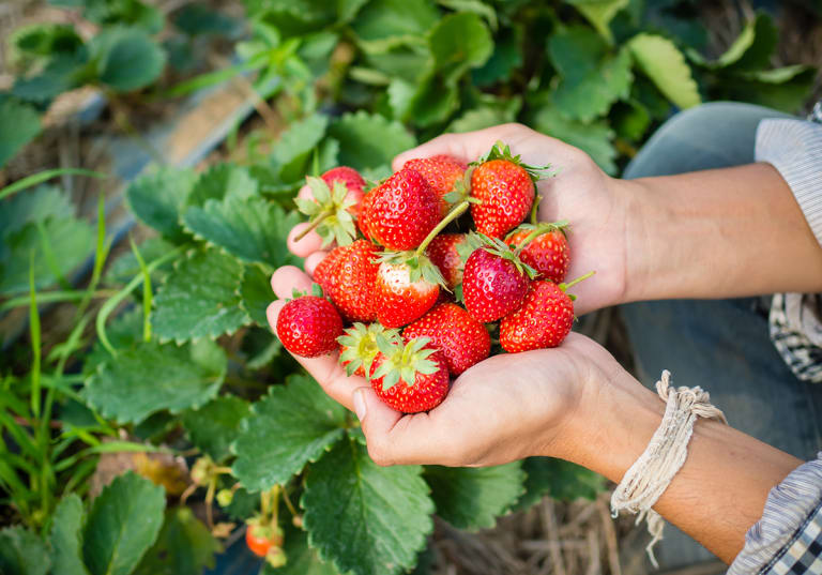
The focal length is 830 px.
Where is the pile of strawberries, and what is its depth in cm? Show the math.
Position in the image: (430, 273)
Edges: (276, 327), (565, 228)
Span in pixels = √((565 - 276)² + (327 - 228)²) = 305 px
Physical span ≈ 14.6 cm
Distance = focal length × physical span / span in pixels = 830 × 14.6 / 305 = 39.7 cm
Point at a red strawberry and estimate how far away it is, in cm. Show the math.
Position in the image: (501, 192)
Edges: (493, 237), (508, 148)
Span in pixels = √((508 - 493)² + (237 - 148)²) = 90 px
Physical span ≈ 4.4 cm
Distance = focal length × physical span / span in pixels = 830 × 4.4 / 90 = 40.6 cm
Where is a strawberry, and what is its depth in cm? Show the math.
Position in the image: (539, 318)
Edges: (505, 350), (593, 272)
Span in pixels = √((593 - 505)² + (350 - 272)²) = 118 px
Physical span ≈ 5.5 cm
Distance = focal length × physical span / span in pixels = 830 × 5.5 / 118 = 38.7 cm
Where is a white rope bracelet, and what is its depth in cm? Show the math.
Position in the image: (663, 455)
Edges: (648, 554), (697, 387)
Span in pixels = √((697 - 648)² + (554 - 387)²) = 174 px
Physical span ≈ 7.8 cm
Distance = focal length × physical span / span in pixels = 830 × 7.8 / 174 = 37.2 cm
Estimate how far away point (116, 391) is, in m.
0.467
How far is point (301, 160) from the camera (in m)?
0.532
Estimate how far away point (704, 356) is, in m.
0.504
